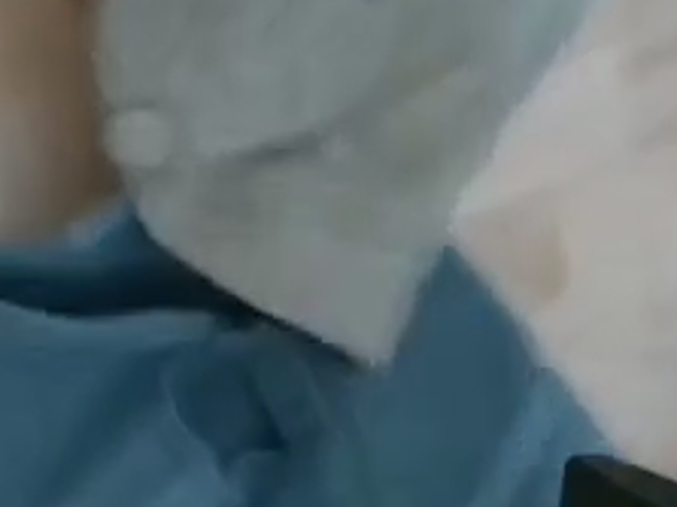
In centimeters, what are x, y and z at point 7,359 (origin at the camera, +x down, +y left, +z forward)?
(3.0, 9.4, 26.6)

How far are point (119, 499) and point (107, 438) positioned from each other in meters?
0.019

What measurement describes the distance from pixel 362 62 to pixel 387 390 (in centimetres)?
11.6

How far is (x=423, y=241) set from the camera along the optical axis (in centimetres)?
31.0

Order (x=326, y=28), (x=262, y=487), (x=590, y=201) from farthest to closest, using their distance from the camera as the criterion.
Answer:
(x=590, y=201) > (x=262, y=487) > (x=326, y=28)

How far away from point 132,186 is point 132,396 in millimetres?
73

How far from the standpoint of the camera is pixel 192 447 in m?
0.308

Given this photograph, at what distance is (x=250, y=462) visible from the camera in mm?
328

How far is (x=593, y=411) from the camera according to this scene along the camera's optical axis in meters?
0.459

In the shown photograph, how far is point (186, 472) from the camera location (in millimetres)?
303

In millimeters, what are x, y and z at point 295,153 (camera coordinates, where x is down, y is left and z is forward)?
(-29, 14, 290)

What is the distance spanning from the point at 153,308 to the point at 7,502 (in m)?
0.074

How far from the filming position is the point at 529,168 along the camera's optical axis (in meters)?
0.422

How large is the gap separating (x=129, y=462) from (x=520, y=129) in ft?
0.699

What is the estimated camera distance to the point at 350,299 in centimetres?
29.1

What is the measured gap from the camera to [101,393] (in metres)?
0.296

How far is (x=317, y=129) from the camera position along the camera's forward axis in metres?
0.294

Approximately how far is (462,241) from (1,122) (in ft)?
0.626

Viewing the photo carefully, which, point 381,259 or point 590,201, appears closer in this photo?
point 381,259

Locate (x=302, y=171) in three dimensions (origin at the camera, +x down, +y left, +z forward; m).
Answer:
(-0.023, 0.012, 0.289)

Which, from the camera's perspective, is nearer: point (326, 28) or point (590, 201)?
point (326, 28)

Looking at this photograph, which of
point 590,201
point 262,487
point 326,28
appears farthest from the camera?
point 590,201
